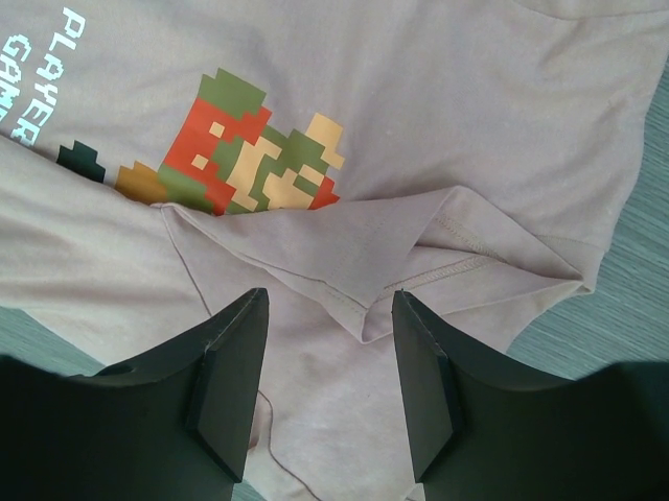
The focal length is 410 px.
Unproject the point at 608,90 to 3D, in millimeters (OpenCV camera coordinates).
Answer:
(140, -82, 208)

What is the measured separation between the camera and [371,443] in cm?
24.4

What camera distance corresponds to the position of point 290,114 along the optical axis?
0.22 m

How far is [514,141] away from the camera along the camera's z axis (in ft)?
0.70

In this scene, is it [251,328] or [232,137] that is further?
[232,137]

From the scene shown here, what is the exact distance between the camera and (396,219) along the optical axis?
0.21 metres

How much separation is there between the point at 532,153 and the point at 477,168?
0.099 ft

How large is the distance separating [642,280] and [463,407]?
0.729 ft

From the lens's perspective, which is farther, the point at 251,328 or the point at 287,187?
the point at 287,187

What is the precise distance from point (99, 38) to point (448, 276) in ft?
0.75

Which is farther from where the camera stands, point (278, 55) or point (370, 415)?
point (370, 415)

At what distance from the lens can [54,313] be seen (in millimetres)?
243

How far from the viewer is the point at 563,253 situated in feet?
0.72

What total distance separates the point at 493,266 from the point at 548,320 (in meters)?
0.05

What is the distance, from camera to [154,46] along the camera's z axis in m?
0.22

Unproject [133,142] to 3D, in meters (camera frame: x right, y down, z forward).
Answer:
(-0.112, -0.060, 0.225)

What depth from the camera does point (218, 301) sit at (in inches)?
9.18
